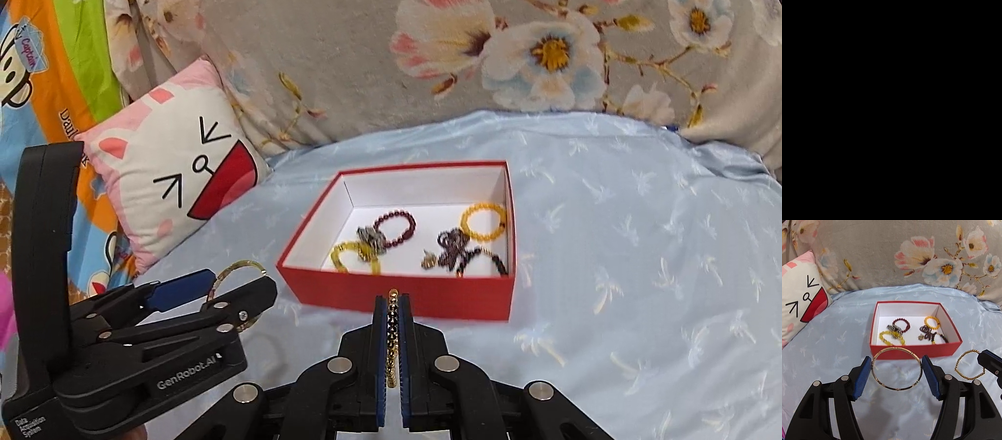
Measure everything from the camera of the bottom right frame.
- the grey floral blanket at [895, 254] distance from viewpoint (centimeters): 36
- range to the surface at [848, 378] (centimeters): 7
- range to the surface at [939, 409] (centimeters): 16
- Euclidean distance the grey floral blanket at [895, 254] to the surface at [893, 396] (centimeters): 50
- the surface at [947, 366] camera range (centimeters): 24
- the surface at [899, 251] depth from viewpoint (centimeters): 35
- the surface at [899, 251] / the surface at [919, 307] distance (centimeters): 26
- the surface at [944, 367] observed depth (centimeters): 24
